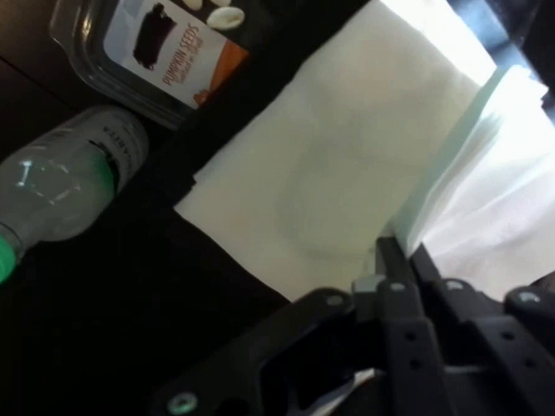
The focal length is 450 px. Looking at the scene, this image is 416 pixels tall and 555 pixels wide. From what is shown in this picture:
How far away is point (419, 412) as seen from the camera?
0.071 metres

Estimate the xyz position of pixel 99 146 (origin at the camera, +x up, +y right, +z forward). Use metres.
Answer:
(0.032, -0.093, 0.250)

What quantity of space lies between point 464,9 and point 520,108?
9.5 centimetres

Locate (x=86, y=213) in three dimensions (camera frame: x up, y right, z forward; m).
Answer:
(-0.003, -0.092, 0.230)

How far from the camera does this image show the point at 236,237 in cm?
24.2

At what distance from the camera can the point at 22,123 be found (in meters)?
0.318

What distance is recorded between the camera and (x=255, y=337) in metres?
0.105

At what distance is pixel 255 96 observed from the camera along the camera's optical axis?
26.1 cm

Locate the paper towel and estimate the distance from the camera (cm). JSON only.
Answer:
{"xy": [519, 203], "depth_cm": 18.5}

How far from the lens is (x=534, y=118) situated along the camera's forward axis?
6.81 inches

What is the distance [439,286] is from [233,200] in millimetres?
134

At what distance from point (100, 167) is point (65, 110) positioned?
94 millimetres

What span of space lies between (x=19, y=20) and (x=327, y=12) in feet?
0.613

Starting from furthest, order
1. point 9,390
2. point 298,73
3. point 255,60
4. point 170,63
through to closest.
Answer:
point 9,390 > point 170,63 > point 255,60 > point 298,73

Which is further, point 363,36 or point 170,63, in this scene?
point 170,63

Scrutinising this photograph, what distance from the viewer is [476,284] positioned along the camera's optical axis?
19.9cm

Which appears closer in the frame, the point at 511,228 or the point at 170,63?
the point at 511,228

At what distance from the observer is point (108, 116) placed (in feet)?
0.922
